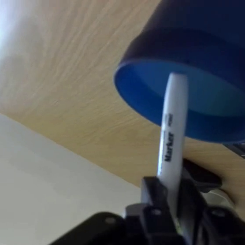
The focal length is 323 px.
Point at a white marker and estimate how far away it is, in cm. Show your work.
Location: (173, 128)
Edges: (167, 194), (178, 73)
Span in pixels = √((178 − 167)² + (194 − 73)²) = 121 px
True span ≈ 5.7 cm
Distance from the camera = focal length × true span ÷ span in pixels = 323 × 5.7 ÷ 121 = 15.2 cm
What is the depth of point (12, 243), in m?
0.936
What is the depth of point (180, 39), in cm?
12.9
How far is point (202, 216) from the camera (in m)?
0.131
